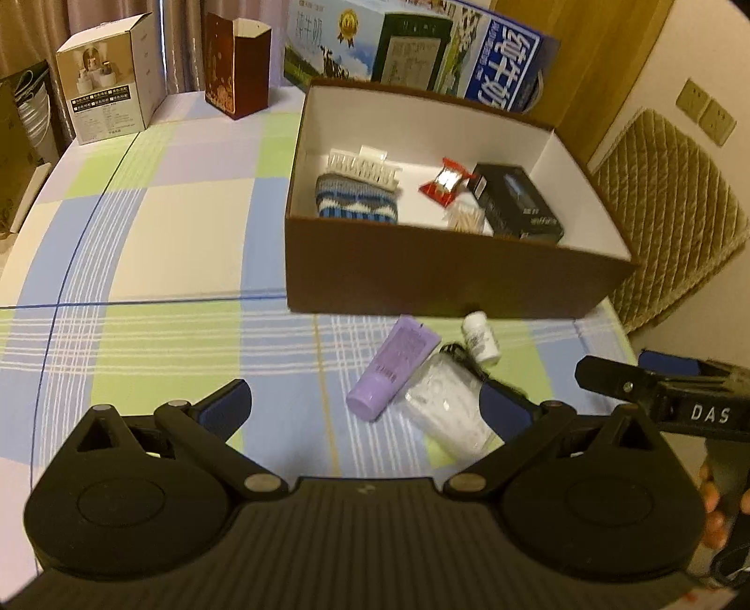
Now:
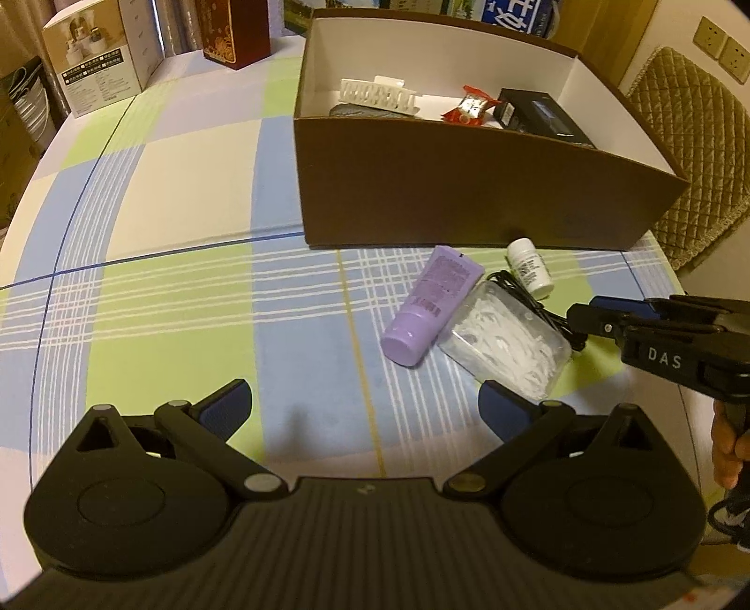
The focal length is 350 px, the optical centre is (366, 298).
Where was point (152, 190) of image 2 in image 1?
[152, 238]
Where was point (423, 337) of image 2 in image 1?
[381, 398]
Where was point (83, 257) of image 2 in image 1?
[87, 293]
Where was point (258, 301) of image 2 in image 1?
[244, 355]
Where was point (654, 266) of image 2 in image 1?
[605, 332]
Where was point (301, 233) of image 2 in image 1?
[284, 297]
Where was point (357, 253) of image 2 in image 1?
[331, 319]
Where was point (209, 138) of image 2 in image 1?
[206, 192]
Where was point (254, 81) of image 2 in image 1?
[250, 136]
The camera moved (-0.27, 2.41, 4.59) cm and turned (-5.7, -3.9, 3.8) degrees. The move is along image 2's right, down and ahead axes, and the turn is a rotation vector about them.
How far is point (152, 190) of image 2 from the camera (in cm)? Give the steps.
Match in image 1: (152, 238)
Lens distortion: too large to triangulate
Depth by eye ≈ 29.2 cm
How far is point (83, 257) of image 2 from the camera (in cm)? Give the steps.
Match in image 1: (87, 293)
Lens distortion: too large to triangulate
Depth by eye ≈ 25.3 cm
